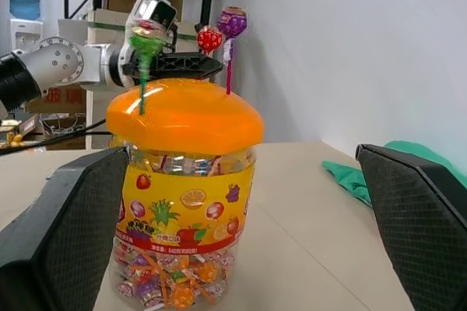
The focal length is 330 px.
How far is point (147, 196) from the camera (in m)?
0.284
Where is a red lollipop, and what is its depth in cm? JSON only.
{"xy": [209, 38], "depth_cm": 36.7}
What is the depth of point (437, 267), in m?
0.066
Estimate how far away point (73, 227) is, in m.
0.065
